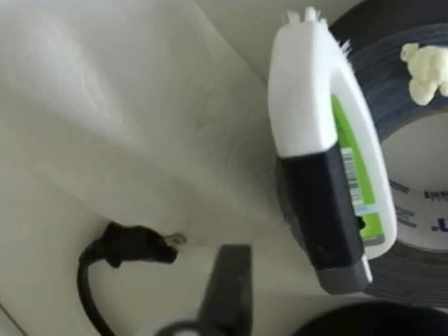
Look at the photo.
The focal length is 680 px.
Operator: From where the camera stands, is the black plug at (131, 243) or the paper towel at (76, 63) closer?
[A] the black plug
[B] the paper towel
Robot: [B] the paper towel
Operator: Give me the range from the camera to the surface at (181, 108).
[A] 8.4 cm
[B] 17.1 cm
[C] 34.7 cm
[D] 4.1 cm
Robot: [C] 34.7 cm
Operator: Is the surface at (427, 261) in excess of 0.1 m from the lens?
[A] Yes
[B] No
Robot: [A] Yes
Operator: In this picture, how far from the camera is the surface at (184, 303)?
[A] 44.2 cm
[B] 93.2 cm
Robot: [A] 44.2 cm
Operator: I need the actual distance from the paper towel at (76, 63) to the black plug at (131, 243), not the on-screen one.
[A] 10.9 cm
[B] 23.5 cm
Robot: [A] 10.9 cm
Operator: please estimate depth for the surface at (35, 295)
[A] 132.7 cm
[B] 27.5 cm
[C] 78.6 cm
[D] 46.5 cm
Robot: [D] 46.5 cm
